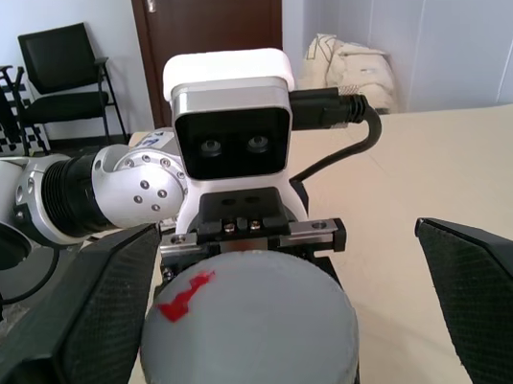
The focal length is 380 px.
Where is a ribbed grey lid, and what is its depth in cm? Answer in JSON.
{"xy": [260, 355], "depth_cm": 7.3}
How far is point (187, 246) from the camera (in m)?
0.144
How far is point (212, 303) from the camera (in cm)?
8.5
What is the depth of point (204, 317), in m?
0.082
